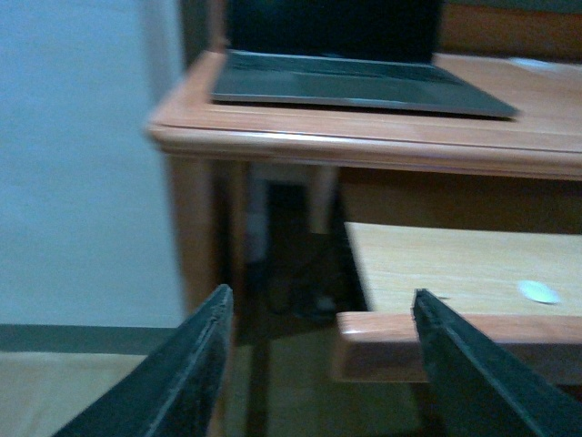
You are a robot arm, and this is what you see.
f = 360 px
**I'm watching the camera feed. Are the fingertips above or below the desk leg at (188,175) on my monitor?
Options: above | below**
below

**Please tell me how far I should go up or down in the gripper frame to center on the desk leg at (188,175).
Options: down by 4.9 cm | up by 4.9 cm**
down by 4.9 cm

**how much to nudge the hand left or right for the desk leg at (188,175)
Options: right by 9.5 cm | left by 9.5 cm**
left by 9.5 cm

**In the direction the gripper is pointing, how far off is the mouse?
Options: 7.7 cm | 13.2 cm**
13.2 cm

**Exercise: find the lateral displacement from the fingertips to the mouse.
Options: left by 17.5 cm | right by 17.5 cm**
right by 17.5 cm

